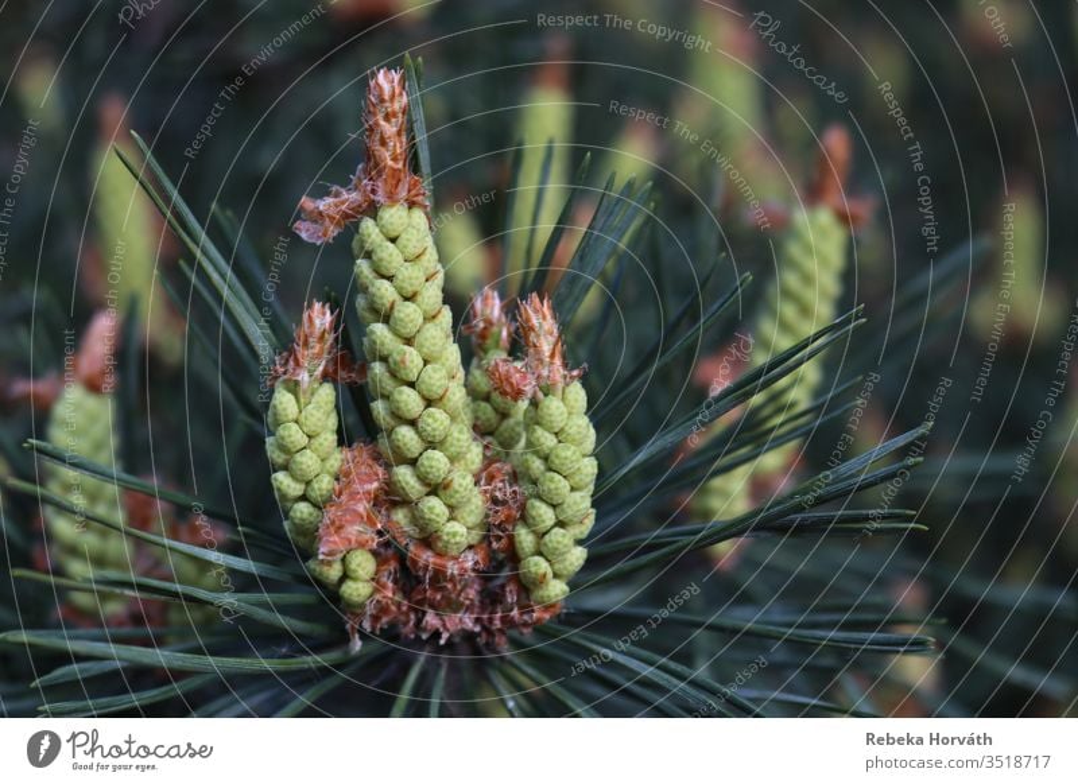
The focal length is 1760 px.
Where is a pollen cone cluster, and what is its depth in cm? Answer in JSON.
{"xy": [439, 430], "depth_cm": 19.0}
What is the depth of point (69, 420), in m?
0.223
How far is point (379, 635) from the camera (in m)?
0.210
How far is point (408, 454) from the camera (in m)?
0.192
